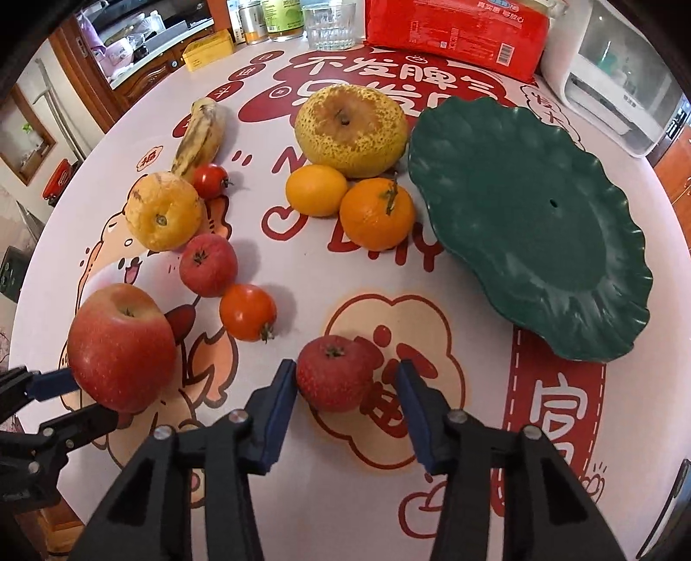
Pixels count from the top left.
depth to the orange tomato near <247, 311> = 0.116 m
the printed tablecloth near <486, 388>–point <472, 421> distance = 0.063 m
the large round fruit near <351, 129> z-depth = 0.126 m
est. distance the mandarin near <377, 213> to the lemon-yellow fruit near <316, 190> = 0.039 m
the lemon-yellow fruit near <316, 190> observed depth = 0.135 m
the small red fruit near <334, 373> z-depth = 0.099 m
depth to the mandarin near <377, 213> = 0.121 m
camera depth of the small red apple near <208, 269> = 0.120 m
